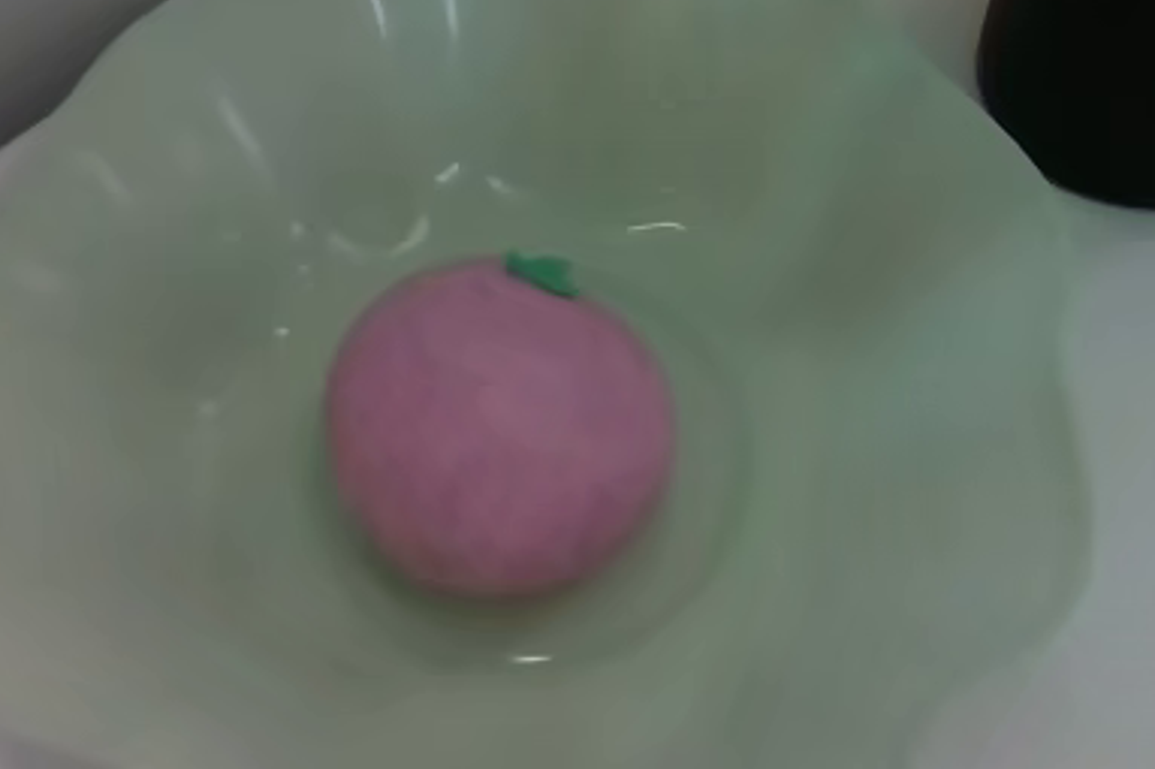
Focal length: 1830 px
The real-world width of the pink peach at (499, 426) is close to 6.6 centimetres.
